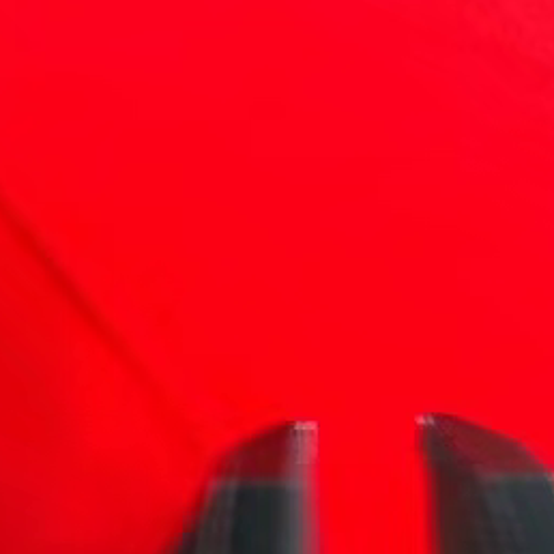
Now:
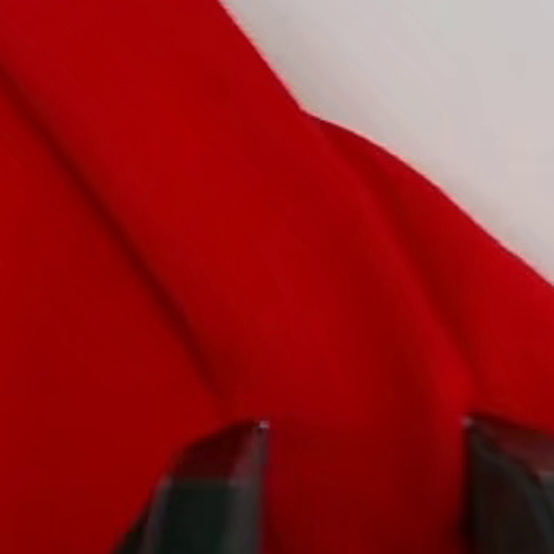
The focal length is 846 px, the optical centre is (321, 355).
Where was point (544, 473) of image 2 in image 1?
on the gripper
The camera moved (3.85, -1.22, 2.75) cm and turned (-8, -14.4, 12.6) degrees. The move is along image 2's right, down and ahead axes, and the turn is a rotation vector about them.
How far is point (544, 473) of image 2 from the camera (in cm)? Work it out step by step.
Match in image 1: it moves with the camera, so can't triangulate
Depth by eye ≈ 7.4 cm
